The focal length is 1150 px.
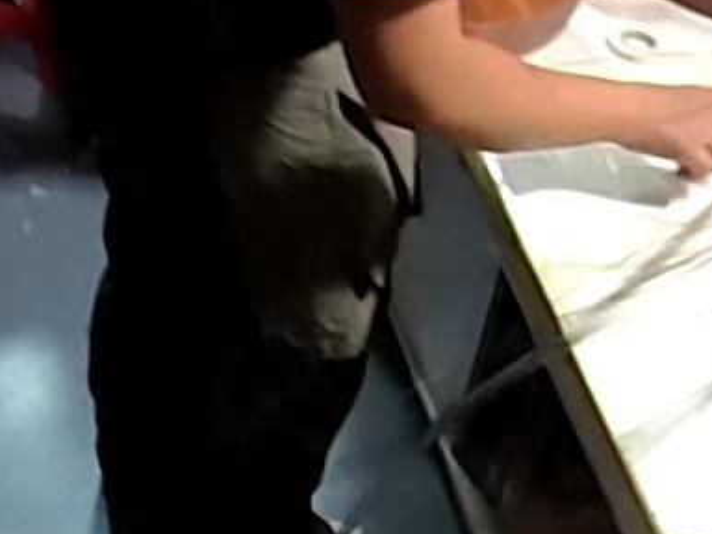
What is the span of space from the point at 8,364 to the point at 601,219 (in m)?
1.21

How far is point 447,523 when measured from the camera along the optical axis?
1615mm

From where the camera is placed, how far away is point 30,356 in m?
1.90

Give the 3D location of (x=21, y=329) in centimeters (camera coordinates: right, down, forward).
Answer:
(-55.6, 10.3, 189.6)

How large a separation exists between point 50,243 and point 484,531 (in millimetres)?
875

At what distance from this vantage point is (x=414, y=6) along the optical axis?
74.0 centimetres

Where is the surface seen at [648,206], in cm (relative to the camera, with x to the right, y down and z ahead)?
(24.6, -5.0, 97.8)

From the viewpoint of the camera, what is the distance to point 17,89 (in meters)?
2.13

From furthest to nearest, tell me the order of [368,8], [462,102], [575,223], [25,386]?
[25,386], [575,223], [462,102], [368,8]

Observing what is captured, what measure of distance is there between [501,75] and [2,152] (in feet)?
4.39

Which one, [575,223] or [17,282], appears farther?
[17,282]

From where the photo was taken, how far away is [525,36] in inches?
42.70

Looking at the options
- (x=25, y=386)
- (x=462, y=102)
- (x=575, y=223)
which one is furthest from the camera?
(x=25, y=386)

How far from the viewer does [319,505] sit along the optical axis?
1578 millimetres

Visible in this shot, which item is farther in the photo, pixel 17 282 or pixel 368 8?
pixel 17 282

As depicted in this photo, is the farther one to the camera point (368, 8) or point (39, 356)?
point (39, 356)

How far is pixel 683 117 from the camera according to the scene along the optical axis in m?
0.93

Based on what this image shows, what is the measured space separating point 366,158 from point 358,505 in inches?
29.08

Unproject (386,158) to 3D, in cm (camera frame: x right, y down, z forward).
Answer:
(2.6, -9.4, 100.1)

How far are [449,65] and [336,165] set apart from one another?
20.7 centimetres

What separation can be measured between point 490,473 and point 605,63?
60.7cm

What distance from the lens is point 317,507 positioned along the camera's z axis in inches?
62.12

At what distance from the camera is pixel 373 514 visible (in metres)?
1.58
